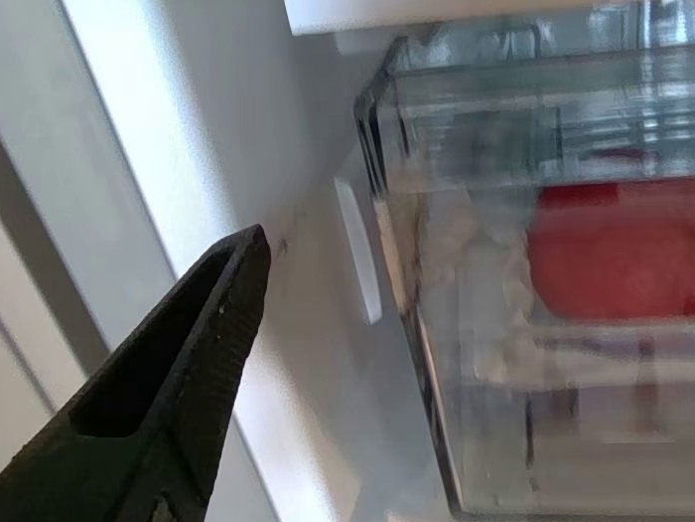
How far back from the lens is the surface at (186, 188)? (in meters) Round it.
0.16 m
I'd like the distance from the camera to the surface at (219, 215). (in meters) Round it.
0.16 m
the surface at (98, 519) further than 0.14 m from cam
nope
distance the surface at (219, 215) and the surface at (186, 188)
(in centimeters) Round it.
1 cm
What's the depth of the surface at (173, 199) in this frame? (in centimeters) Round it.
16 cm
